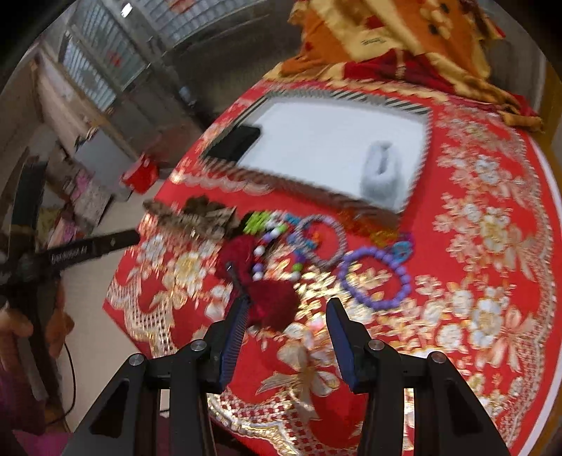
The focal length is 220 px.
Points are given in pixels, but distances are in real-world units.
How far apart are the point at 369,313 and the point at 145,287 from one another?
323mm

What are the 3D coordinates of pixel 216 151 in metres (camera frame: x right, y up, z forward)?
(-0.111, 0.162, 0.320)

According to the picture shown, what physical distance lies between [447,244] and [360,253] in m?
0.102

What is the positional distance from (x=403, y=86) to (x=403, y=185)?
1.032 feet

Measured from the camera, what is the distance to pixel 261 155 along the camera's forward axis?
32.8cm

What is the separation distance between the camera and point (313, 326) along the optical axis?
19.7 cm

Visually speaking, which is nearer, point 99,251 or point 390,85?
point 99,251

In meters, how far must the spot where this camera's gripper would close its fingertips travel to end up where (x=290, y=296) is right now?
0.074

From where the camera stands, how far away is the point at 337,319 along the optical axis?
3.78 inches

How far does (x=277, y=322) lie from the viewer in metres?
0.199

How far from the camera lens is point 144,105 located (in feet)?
3.667

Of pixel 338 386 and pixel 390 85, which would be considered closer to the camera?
pixel 338 386

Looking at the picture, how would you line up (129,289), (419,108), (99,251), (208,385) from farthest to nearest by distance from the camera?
(129,289) → (419,108) → (99,251) → (208,385)

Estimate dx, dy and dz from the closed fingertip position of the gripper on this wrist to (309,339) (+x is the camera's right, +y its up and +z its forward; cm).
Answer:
(2.4, -5.0, 6.4)

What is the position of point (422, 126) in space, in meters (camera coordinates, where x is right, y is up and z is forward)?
(0.225, 0.198, 0.254)

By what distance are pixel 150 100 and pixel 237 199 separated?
1.505 meters

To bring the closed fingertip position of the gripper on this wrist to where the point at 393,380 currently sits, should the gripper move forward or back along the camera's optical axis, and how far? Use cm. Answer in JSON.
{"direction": "back", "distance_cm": 7.4}

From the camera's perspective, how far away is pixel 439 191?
21.0 centimetres

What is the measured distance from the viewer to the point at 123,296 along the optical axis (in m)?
0.309

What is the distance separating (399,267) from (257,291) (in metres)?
0.140

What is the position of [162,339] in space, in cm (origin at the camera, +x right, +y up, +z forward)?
(-16.6, -12.4, 24.4)

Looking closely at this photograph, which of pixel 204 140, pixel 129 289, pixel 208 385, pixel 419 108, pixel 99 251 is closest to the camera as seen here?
pixel 208 385

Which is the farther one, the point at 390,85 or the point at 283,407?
the point at 390,85

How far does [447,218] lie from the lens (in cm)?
19.4

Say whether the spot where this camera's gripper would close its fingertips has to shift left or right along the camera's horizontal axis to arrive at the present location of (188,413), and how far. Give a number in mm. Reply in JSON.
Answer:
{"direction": "left", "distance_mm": 28}

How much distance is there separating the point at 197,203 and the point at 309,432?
30.2cm

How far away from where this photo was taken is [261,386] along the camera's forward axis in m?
0.184
